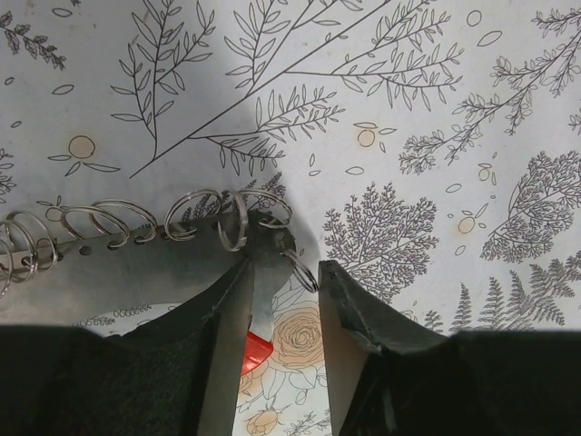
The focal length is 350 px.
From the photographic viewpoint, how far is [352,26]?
0.130 m

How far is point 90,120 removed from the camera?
0.121 meters

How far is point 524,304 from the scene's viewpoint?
0.205 m

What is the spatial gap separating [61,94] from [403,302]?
0.172 metres

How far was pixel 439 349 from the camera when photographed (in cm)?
3.8

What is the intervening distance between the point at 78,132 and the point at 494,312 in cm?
22.3

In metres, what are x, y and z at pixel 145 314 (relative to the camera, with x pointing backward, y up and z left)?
(-0.152, -0.040, 0.063)

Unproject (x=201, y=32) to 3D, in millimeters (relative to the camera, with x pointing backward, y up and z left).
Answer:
(-119, 65, 31)

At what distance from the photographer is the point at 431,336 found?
0.072 m

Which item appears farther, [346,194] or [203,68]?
[346,194]

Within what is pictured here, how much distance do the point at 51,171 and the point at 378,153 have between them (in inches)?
4.92

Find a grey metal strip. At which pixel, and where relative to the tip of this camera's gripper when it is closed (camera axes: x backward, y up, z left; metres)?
[136, 251], offset (0.009, 0.007, 0.059)

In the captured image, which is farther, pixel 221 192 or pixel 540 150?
pixel 540 150

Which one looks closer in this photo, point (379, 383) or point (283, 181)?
point (379, 383)

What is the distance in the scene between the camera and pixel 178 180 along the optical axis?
13.5cm

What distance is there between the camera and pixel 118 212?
0.134 metres

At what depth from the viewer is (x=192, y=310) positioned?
89 mm

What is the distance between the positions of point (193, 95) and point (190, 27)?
0.86 inches
